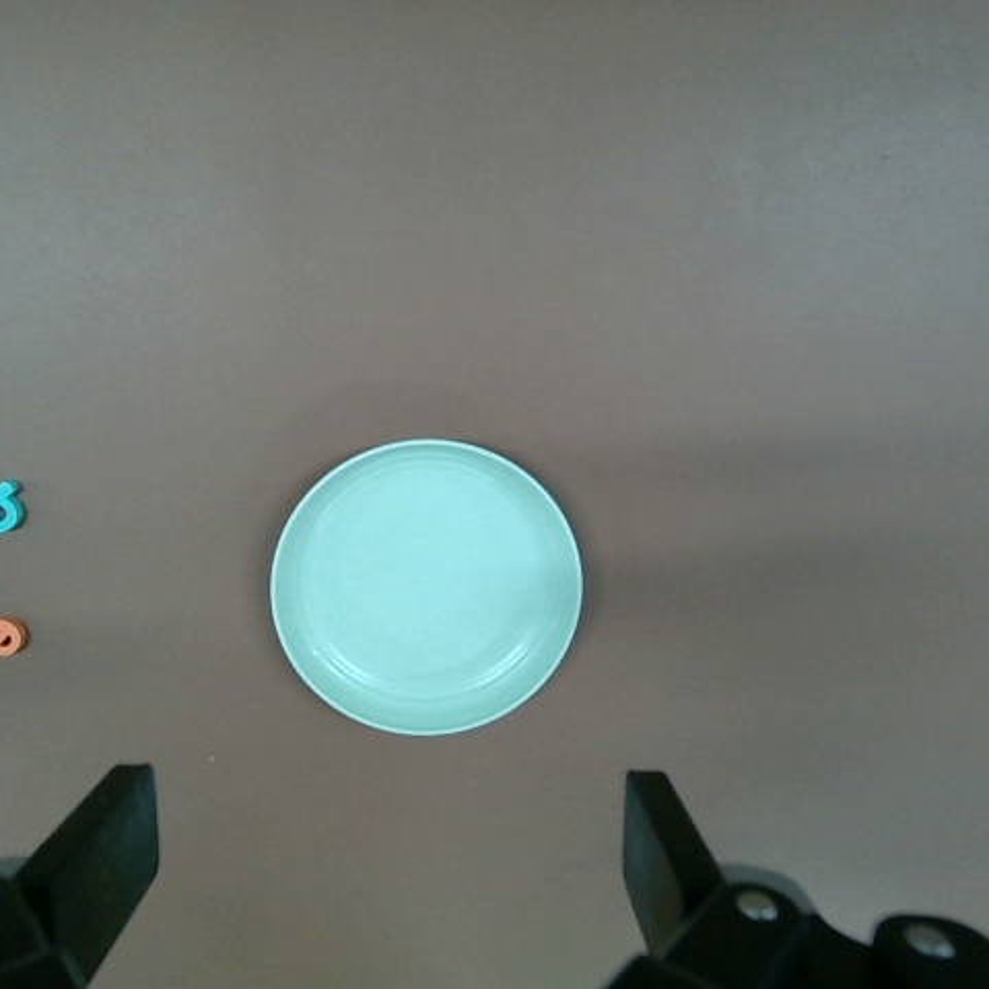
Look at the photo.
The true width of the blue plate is 197 millimetres.
